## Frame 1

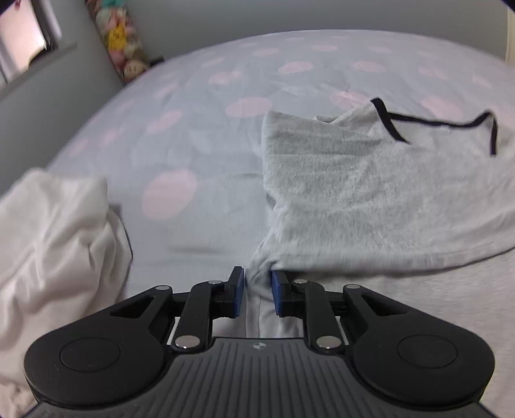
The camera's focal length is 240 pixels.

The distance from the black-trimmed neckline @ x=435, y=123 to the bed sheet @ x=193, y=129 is 326 millimeters.
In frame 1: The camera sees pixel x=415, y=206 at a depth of 163 millimeters.
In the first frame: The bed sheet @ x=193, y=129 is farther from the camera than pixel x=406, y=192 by 143 millimeters.
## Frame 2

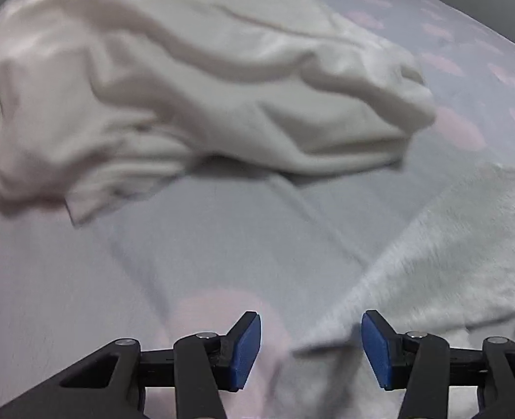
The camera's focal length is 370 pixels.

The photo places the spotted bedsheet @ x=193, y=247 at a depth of 200 millimeters.
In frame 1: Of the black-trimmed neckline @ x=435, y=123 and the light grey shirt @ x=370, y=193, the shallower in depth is the light grey shirt.
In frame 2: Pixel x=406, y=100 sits 242 millimeters from the camera.
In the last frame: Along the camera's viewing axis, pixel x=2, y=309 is 156 millimeters out.
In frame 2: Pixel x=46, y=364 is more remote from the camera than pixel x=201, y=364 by 59 millimeters.
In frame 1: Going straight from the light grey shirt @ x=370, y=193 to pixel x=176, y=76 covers 617 millimeters.
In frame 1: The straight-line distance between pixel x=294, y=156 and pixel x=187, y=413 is 193 millimeters.
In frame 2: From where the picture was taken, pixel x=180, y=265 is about 192 millimeters away.
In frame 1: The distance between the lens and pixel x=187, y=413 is 35 millimeters.
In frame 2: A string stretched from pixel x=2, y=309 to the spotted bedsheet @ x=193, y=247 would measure 115 millimeters.
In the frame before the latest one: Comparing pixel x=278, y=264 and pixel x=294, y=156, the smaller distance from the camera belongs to pixel x=278, y=264.
